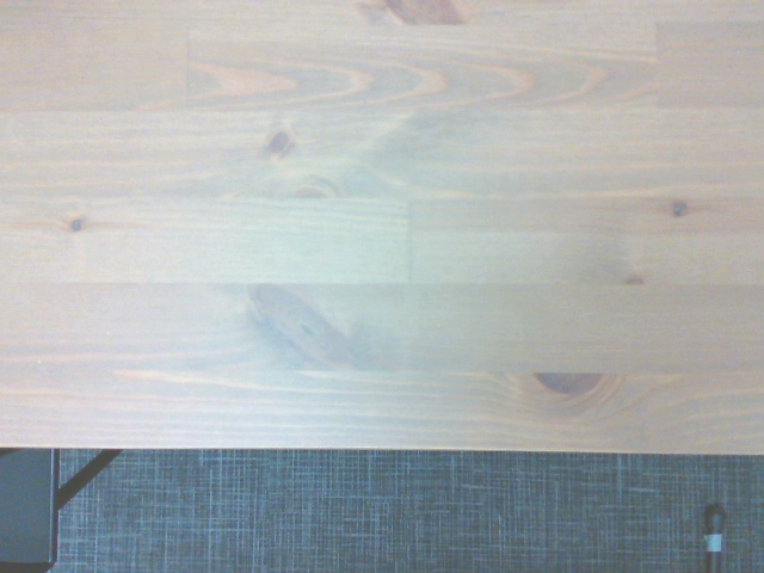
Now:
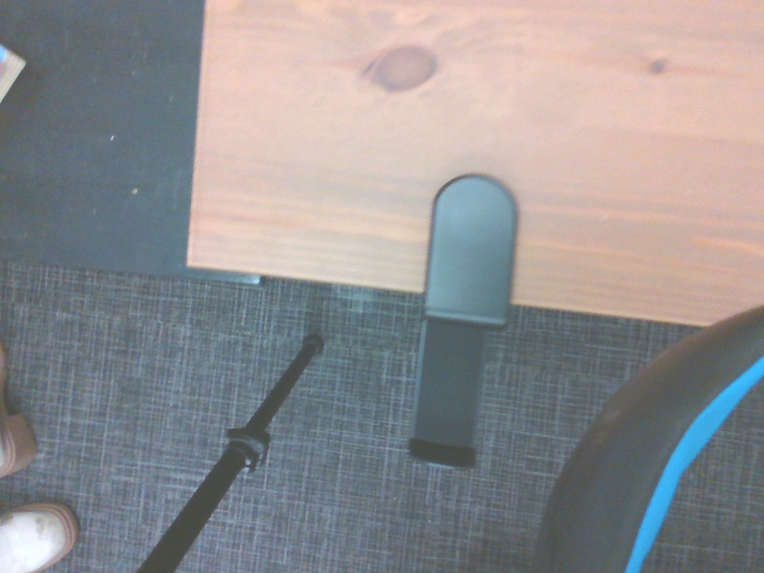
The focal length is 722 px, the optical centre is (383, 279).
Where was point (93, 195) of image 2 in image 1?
out of view
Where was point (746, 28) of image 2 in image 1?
[150, 185]
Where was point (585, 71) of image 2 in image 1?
[16, 233]
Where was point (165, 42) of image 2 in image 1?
out of view
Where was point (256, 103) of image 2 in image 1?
out of view
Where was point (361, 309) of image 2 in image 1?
hidden
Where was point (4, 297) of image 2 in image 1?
out of view
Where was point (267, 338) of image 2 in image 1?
hidden
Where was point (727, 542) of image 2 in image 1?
out of view
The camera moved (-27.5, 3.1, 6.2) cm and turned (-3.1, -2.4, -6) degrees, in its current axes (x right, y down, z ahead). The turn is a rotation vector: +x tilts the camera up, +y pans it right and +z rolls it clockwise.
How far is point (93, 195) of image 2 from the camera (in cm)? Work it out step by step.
Match in image 1: out of view, so can't triangulate
Depth by eye ~ 64.4 cm
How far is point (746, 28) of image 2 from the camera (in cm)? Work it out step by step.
Match in image 1: (150, 185)
Lens distortion: small
Corrected for the turn = (150, 185) rotated by (3.1, 2.4, 6) degrees = (194, 124)
Shift in x = 194 - 746 = -552 px
Pixels from centre = 194 - 383 = -189 px
Depth = (focal length * move right - pixels from centre * move ahead) / shift = (722 * (-27.5) - (-189) * 6.2) / (-552) = (-19855 - (-1171.8)) / (-552) = -18683.2 / (-552) = 33.8 cm
